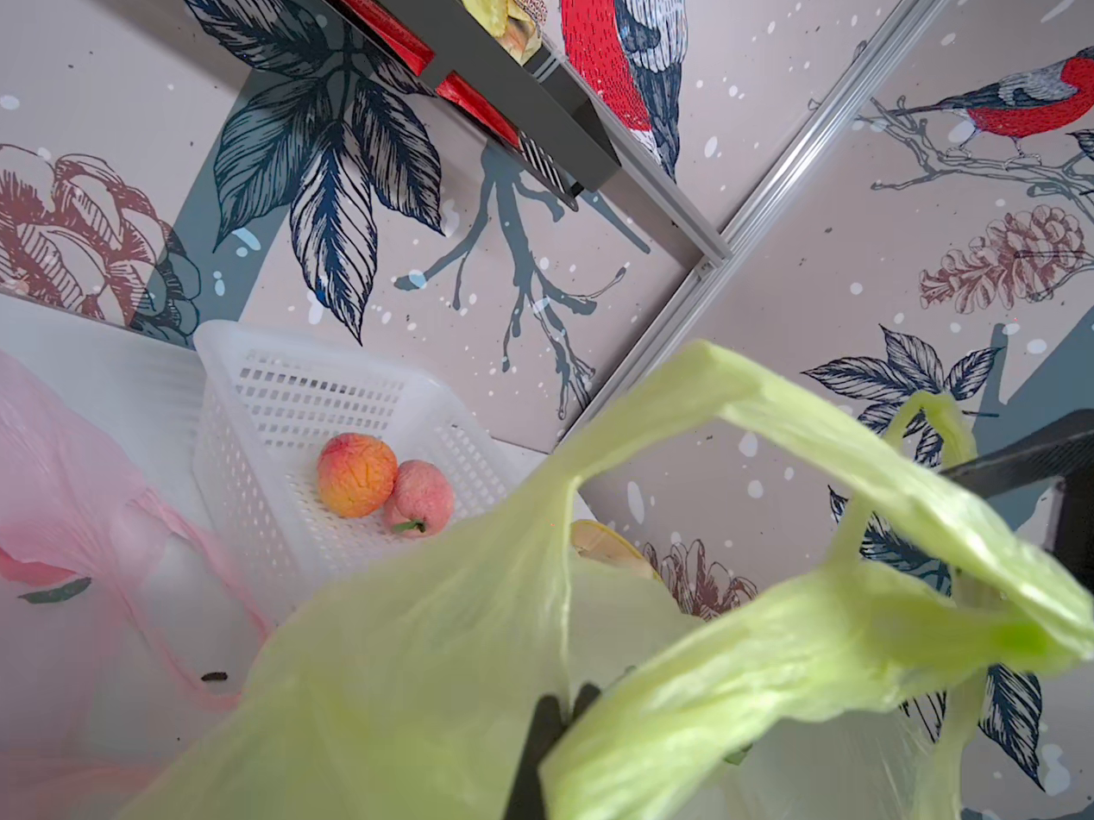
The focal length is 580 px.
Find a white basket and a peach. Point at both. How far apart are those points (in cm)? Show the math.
White basket: pixel (294, 391), depth ≈ 49.1 cm
Peach: pixel (357, 459), depth ≈ 48.4 cm
Gap across the image ≈ 7.7 cm
Depth gap = 49.1 − 48.4 = 0.7 cm
Distance = √(gap across the image² + depth gap²) = √(7.7² + 0.7²) = 7.7 cm
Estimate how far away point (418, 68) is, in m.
0.420
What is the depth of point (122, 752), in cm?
28.2
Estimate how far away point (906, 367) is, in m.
0.746
